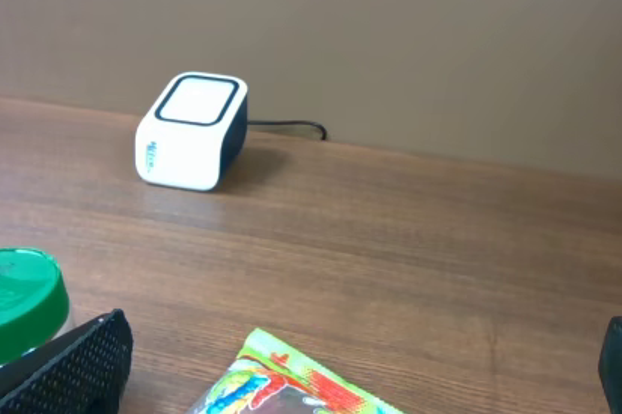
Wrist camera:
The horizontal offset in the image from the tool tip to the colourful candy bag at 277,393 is 5 centimetres left.
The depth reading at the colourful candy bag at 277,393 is 25 centimetres.
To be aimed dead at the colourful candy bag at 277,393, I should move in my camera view down.
